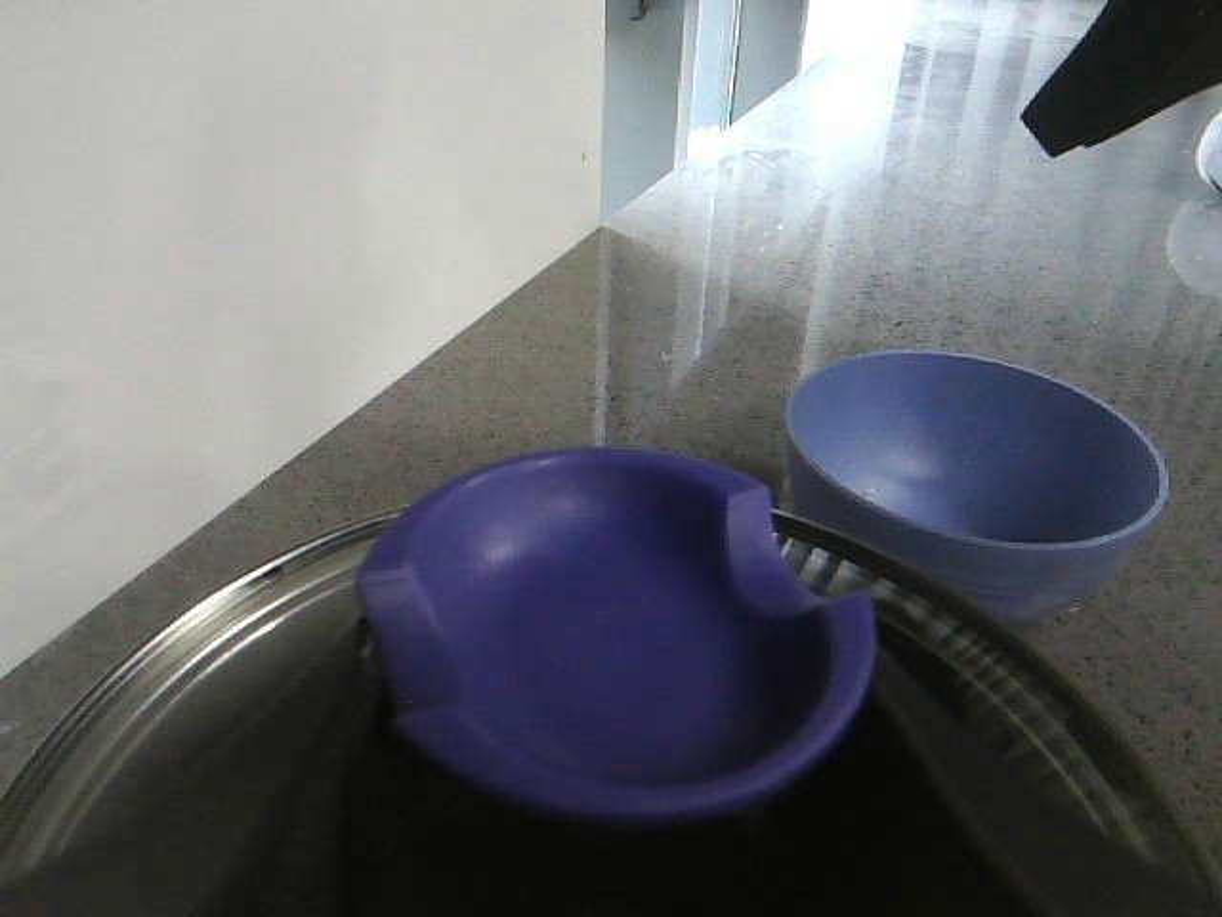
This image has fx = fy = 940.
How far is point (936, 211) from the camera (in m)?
0.826
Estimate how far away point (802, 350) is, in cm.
59.6
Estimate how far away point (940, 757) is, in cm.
9.6
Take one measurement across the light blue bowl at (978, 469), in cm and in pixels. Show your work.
Physical span ~ 15.2 cm
Edges: (802, 382), (1129, 547)
Span in pixels = sqrt((1129 - 802)**2 + (547 - 382)**2) = 366 px
